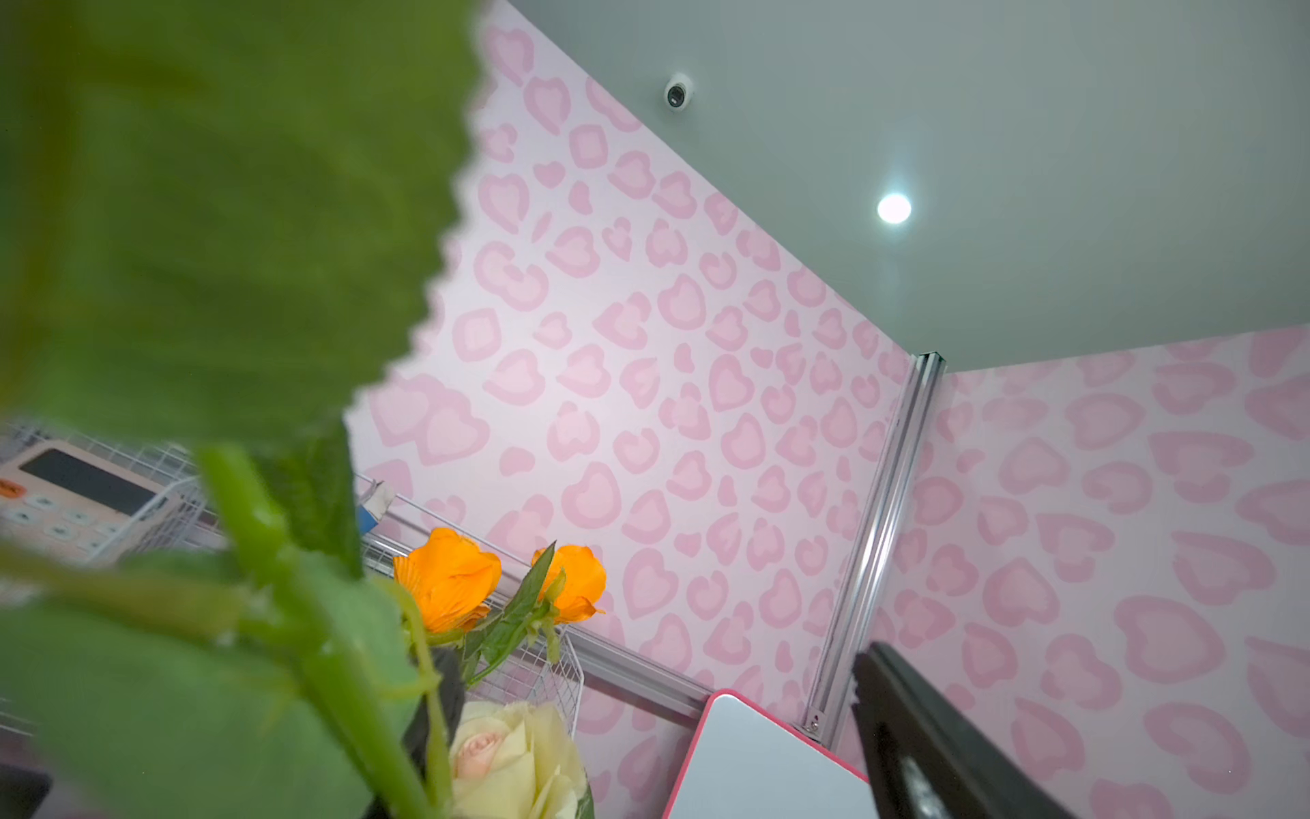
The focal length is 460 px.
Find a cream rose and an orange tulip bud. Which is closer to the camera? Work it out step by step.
Cream rose: pixel (516, 763), depth ≈ 21.2 cm
Orange tulip bud: pixel (447, 572), depth ≈ 29.0 cm
Compare the depths: 21.2 < 29.0
Answer: cream rose
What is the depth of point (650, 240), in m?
0.59
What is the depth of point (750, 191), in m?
0.62
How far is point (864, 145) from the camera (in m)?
0.49
